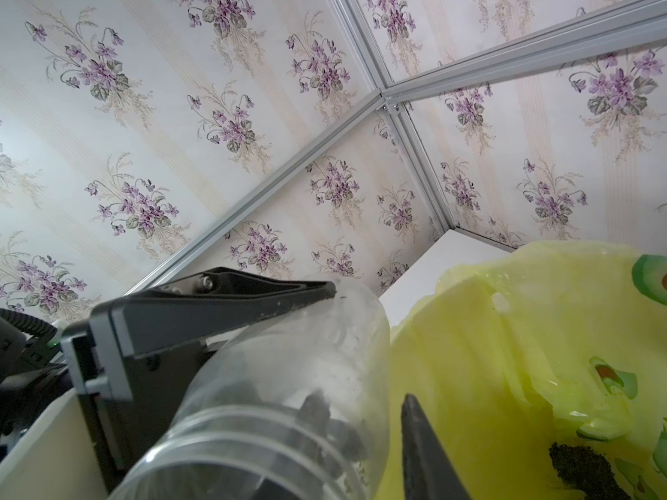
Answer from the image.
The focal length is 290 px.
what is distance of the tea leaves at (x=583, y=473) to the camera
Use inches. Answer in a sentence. The depth of the tea leaves at (x=583, y=473) is 12.0 in.
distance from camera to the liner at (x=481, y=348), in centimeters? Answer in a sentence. The camera is separated from the liner at (x=481, y=348) by 27.2 cm.
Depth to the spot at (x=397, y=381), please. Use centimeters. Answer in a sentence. The spot at (x=397, y=381) is at a depth of 23.9 cm.
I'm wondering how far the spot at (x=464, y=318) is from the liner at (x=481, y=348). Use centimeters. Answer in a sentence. A straight line from the liner at (x=481, y=348) to the spot at (x=464, y=318) would be 3.9 cm long.
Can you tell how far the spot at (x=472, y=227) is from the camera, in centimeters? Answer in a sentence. From where the picture was taken, the spot at (x=472, y=227) is about 73.3 cm away.
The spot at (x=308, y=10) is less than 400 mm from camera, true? No.
